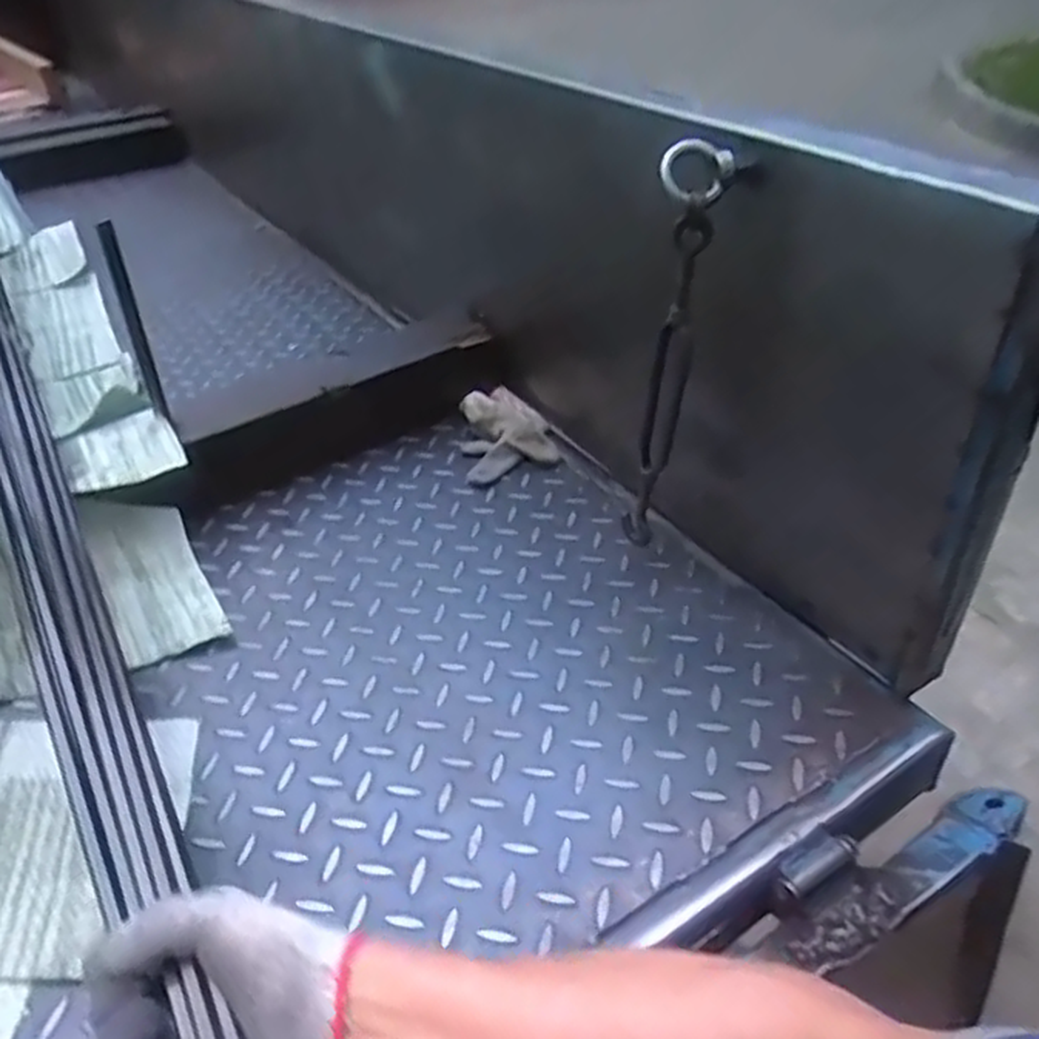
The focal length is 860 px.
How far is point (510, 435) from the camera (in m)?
0.974
